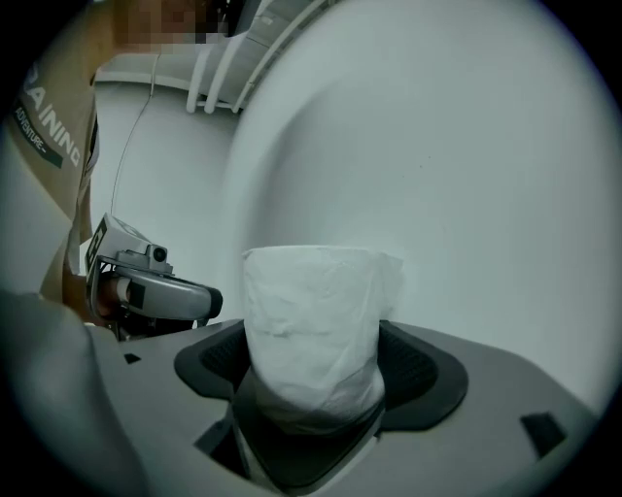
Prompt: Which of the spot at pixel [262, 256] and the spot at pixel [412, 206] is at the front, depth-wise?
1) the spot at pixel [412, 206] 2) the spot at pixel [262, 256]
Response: 2

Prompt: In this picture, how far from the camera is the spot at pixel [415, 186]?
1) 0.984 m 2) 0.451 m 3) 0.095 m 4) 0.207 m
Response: 3

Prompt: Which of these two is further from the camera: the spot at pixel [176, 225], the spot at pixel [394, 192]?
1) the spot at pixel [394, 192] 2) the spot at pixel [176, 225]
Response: 2

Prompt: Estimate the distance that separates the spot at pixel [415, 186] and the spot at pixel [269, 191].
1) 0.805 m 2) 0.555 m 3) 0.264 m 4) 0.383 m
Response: 3

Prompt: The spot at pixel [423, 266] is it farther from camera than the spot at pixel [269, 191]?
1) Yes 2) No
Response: 2

